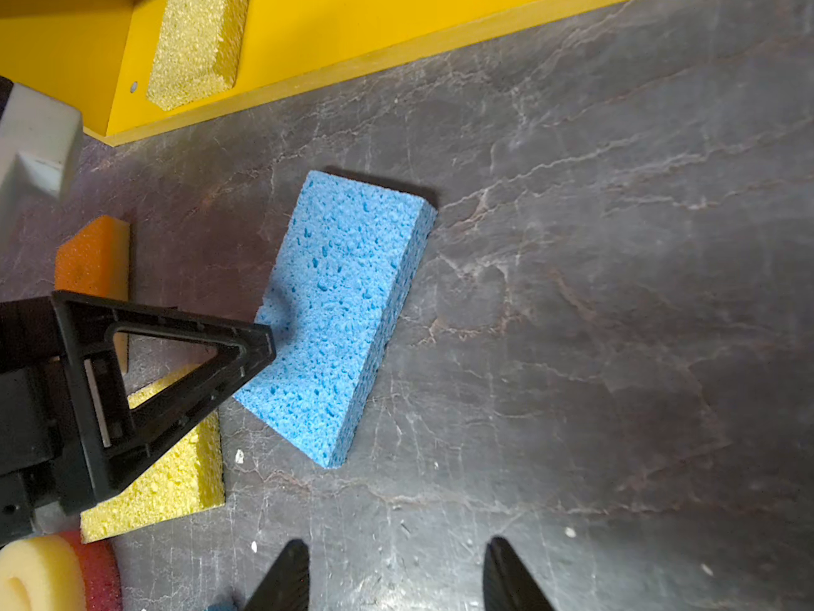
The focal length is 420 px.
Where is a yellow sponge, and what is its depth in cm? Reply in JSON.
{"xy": [178, 489], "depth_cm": 23.1}
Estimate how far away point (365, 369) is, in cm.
18.9
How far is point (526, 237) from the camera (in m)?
0.172
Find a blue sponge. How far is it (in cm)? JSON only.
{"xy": [353, 246], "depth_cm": 19.9}
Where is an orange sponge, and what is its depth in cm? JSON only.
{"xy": [94, 257], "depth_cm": 31.4}
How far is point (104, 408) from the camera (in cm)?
14.6
